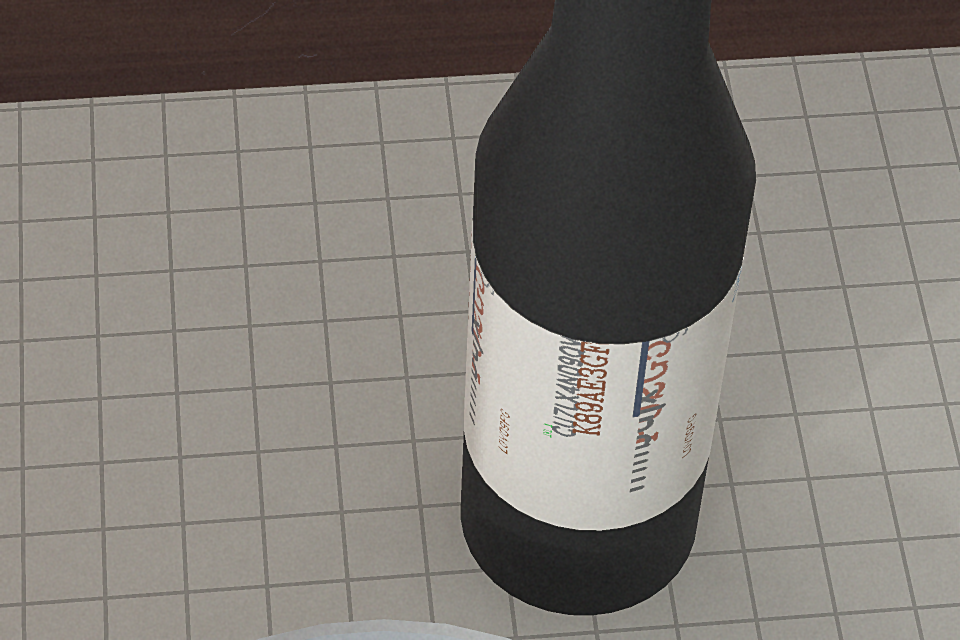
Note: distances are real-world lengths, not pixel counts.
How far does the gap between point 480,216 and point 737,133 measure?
0.058m

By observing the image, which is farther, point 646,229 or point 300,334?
point 300,334

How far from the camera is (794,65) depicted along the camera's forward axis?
2.624ft

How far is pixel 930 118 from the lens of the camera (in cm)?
79.0

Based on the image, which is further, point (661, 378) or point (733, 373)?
point (733, 373)

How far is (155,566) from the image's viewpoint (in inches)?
27.43

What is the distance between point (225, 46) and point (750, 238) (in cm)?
42.2

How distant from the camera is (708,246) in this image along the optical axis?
58.3 cm

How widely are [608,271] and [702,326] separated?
0.120 ft

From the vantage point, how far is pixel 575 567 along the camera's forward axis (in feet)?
2.210

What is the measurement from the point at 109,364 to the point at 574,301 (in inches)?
7.30

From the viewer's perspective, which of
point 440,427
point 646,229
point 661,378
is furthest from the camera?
point 440,427

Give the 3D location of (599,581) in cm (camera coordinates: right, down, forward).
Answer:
(2.9, 6.3, 67.9)

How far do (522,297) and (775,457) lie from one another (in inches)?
5.75

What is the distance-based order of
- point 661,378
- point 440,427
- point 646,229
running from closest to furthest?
point 646,229, point 661,378, point 440,427

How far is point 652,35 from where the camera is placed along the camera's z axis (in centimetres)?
54.2

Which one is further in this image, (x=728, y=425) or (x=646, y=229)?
(x=728, y=425)

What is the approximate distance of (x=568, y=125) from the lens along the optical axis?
1.851 feet

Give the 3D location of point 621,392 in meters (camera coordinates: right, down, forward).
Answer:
(0.031, 0.016, 0.614)

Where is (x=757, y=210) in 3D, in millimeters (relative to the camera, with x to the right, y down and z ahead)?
(76, -30, 768)

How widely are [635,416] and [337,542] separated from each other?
4.40 inches

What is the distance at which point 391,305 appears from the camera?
29.37 inches

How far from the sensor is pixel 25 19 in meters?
1.111
